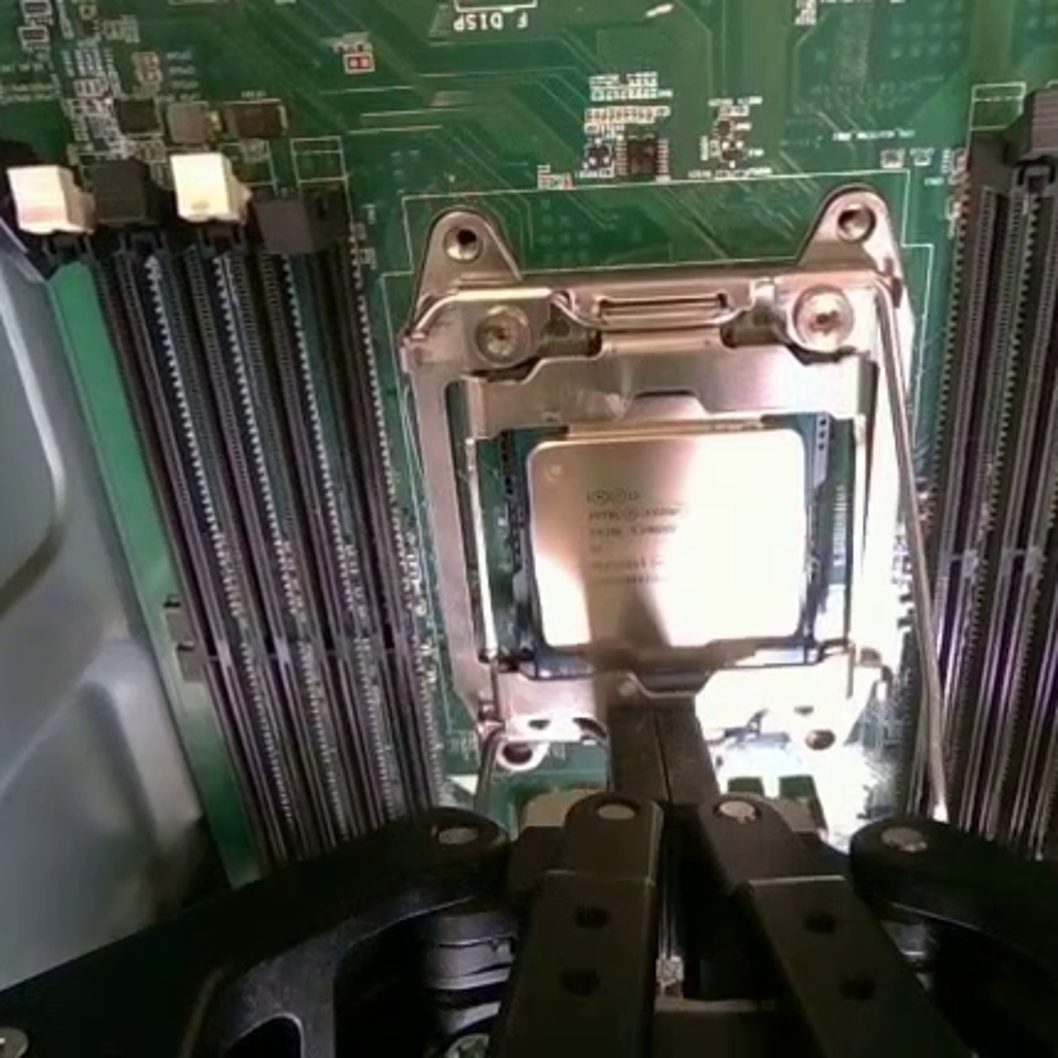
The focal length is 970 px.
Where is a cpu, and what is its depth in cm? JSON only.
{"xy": [669, 533], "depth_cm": 15.3}
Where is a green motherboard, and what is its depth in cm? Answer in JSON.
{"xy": [775, 48], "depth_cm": 12.9}
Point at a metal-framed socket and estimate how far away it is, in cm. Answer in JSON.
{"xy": [652, 331], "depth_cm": 14.2}
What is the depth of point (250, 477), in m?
0.15
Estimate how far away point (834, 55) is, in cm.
13.0
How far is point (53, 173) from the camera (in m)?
0.12
